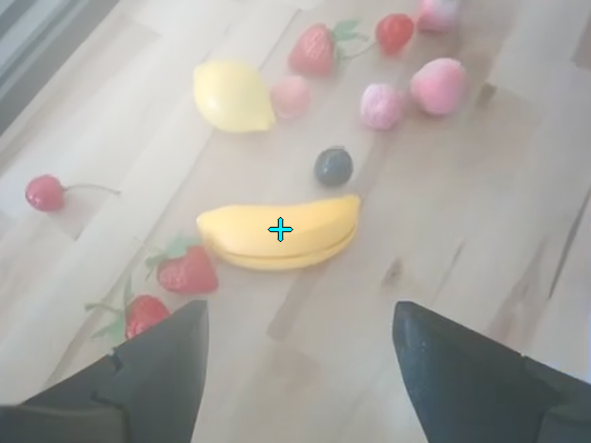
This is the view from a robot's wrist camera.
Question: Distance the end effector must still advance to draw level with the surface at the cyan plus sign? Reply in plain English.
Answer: The along-axis distance from the fingertips to the surface at the cyan plus sign works out to 5.0 inches.

